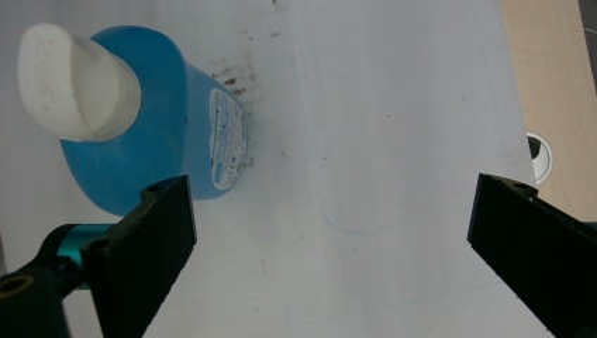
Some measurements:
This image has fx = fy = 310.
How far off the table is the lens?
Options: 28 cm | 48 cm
28 cm
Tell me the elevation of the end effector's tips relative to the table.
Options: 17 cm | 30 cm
17 cm
